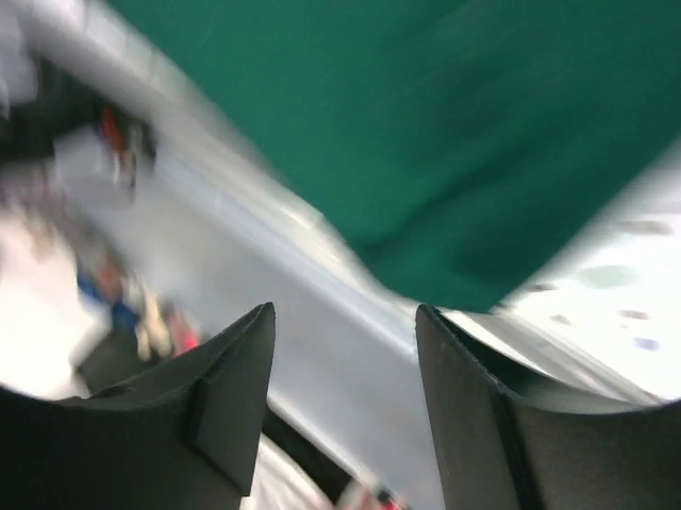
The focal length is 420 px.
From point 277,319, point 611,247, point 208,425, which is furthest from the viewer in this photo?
point 277,319

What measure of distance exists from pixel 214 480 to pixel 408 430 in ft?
1.439

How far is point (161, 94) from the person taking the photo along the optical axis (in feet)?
1.161

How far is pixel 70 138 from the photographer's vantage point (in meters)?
0.416

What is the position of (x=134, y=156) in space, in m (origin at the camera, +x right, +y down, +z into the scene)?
(-0.239, -0.117, 0.463)

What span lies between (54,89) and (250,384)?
44.1 centimetres

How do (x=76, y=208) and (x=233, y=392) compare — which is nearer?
(x=233, y=392)

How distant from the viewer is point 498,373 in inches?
3.33

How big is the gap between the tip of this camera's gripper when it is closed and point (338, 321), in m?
0.268

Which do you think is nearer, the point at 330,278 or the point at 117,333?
the point at 330,278

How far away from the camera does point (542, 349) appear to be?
0.268 metres

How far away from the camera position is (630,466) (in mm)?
42

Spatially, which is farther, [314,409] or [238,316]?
[314,409]

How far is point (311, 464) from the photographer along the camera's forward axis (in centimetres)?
101.5

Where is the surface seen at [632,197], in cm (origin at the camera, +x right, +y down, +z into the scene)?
(12.1, -2.8, 17.6)

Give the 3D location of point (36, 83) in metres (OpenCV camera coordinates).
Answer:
(-0.311, -0.178, 0.412)

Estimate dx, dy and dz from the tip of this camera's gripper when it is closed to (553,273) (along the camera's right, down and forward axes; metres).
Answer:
(0.112, -0.011, 0.075)

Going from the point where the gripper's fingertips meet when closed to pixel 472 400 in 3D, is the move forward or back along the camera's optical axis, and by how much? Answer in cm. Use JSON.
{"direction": "back", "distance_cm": 6.6}

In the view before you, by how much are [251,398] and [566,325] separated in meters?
0.201

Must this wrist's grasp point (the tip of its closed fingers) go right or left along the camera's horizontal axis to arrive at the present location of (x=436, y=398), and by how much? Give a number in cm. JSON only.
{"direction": "right", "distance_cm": 2.6}

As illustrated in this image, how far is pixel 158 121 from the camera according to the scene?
387 millimetres

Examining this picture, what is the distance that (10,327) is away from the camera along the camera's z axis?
2.202m

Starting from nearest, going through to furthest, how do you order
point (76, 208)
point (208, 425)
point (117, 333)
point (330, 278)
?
point (208, 425), point (330, 278), point (76, 208), point (117, 333)

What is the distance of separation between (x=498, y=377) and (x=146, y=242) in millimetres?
678

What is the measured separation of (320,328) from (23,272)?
8.602 ft

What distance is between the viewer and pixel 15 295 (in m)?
2.284

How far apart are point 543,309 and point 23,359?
2.640 meters
